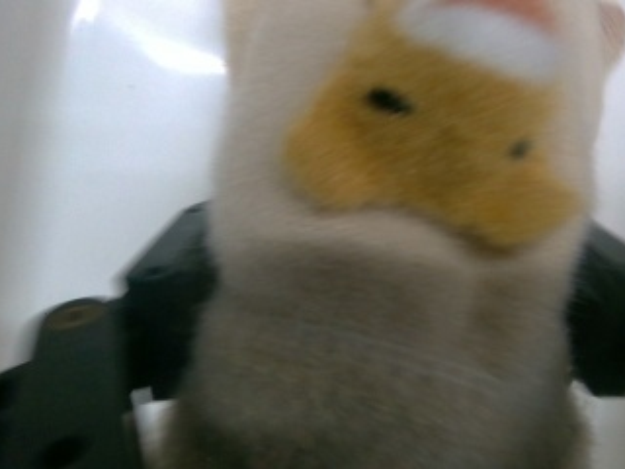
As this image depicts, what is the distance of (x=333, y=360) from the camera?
0.066 m

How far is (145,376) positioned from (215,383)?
0.015 m

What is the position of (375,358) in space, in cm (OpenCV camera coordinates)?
(1.0, 1.9, 6.5)

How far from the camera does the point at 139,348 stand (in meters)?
0.076

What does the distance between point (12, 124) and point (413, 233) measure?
117mm

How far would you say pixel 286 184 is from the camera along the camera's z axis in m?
0.068

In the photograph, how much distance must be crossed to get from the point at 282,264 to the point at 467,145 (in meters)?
0.034

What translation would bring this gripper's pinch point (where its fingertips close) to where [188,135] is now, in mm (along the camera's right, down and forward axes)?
(-48, -24, 18)

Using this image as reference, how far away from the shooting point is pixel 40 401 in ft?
0.187

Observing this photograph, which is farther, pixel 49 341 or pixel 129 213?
pixel 129 213

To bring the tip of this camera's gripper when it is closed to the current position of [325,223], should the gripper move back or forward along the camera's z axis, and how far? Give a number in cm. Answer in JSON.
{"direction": "back", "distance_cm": 4.1}

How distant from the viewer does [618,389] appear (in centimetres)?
7.5

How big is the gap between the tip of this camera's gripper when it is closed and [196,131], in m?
0.056

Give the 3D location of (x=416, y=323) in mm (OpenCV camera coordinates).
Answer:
(16, 14, 65)

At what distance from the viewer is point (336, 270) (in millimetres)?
66

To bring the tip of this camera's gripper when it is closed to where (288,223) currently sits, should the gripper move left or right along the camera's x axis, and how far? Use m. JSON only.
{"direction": "left", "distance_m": 0.017}

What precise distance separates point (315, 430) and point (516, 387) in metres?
0.033

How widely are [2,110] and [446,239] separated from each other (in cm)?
12.5

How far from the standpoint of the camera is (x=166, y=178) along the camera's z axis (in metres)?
0.125

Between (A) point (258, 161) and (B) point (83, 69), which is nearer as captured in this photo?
(A) point (258, 161)

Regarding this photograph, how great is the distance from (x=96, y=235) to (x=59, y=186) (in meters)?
0.017

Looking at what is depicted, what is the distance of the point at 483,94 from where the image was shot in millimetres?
63

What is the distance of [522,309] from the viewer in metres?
0.067

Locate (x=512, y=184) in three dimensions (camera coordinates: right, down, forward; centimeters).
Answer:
(3.2, -0.8, 6.5)
